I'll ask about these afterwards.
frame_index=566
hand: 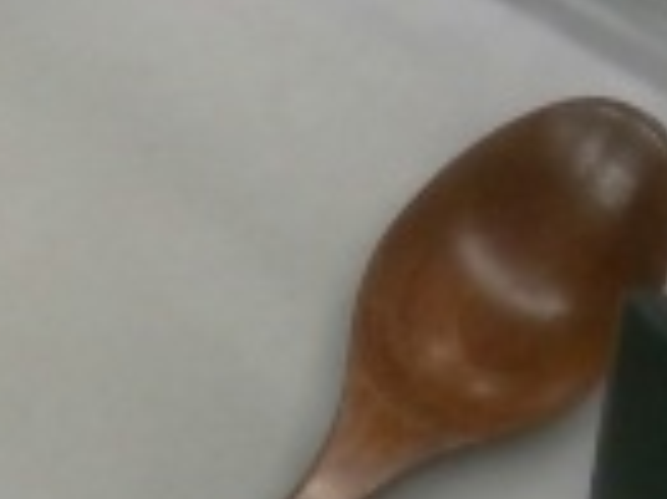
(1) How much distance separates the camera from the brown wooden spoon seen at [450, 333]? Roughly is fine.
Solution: About 7 inches from the camera.
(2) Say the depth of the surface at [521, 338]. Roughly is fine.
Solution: The camera is 7 inches from the surface at [521, 338].
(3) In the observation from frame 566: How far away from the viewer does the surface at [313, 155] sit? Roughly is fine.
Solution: The surface at [313, 155] sits about 8 inches away.
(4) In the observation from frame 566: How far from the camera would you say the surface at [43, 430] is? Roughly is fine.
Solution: The surface at [43, 430] sits about 7 inches away.
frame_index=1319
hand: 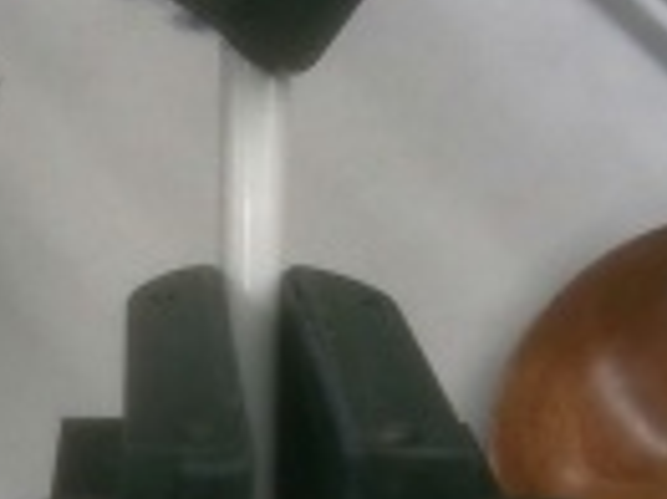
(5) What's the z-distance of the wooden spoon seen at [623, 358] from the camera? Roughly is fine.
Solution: Looks like 8 inches.
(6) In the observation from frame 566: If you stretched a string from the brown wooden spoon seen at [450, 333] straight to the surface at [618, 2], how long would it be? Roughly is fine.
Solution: My estimate is 4 inches.
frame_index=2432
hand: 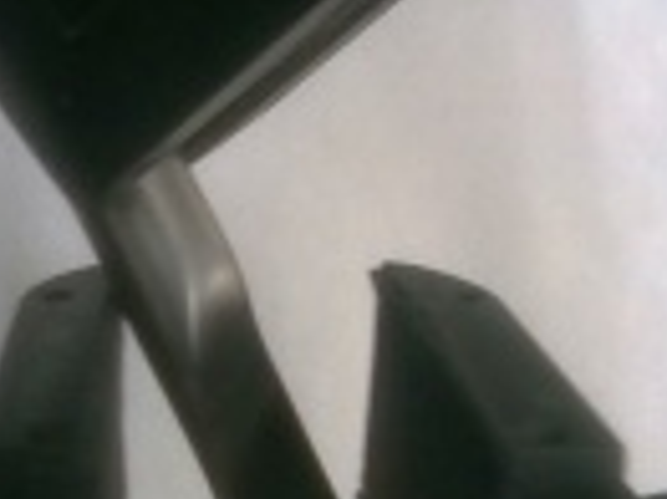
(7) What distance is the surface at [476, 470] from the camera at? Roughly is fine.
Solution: Around 3 inches.
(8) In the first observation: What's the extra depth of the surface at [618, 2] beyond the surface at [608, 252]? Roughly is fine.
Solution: My estimate is 2 inches.
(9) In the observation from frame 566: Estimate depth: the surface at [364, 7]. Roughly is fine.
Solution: Roughly 9 inches.
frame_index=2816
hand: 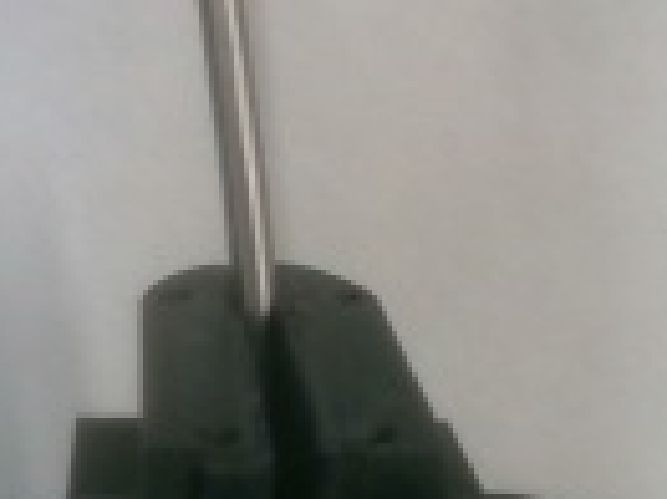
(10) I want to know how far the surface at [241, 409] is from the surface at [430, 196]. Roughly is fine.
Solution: About 3 inches.
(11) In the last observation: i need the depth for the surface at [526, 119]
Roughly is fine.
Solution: It's roughly 7 inches from the lens.
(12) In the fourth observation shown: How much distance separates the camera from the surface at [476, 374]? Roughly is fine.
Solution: 6 inches from the camera.
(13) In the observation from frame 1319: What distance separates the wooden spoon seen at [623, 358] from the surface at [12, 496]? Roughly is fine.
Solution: Approximately 4 inches.
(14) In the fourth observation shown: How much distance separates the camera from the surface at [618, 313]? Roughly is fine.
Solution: About 7 inches.
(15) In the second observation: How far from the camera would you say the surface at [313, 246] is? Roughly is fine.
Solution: I'd say 8 inches.
